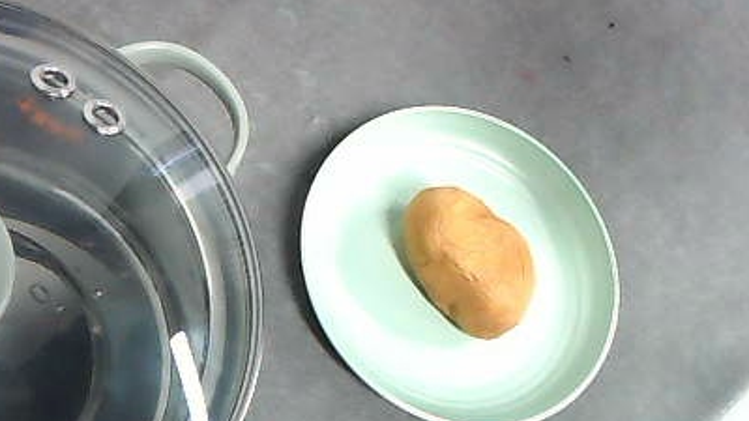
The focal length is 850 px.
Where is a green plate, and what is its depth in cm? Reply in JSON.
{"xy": [461, 382], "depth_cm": 49.8}
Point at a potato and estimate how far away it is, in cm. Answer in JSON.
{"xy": [470, 257], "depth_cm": 47.5}
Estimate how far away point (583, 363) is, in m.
0.510
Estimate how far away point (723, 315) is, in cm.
57.5
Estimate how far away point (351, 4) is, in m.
0.558
